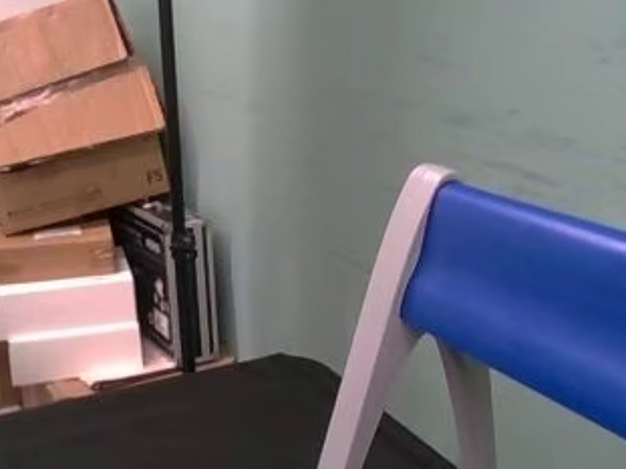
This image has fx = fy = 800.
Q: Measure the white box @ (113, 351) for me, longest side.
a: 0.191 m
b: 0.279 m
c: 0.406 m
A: b
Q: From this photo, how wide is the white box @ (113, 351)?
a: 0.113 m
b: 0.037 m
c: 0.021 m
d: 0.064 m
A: a
